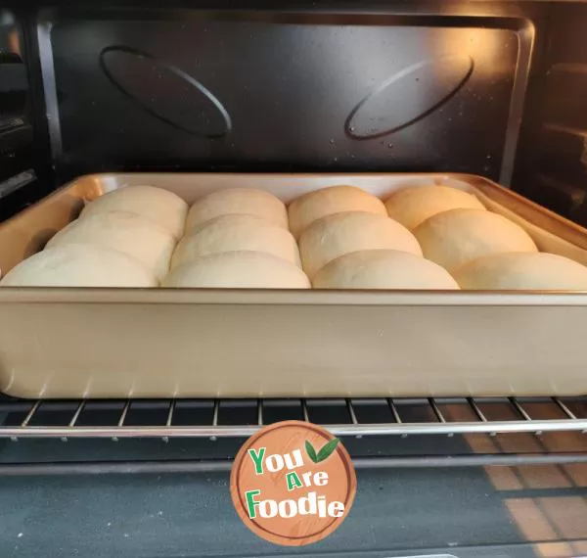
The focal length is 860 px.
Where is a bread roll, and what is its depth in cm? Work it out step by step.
Pixel: (239, 271)
Edges: (170, 273), (305, 275)
Apparent span = √((305 - 170)² + (275 - 273)²) = 135 px
Physical span ≈ 6.5 cm
Distance = focal length · physical span / apparent span = 860 · 6.5 / 135 = 41.4 cm
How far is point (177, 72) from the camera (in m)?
0.518
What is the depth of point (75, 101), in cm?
52.2
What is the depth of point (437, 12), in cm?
50.9
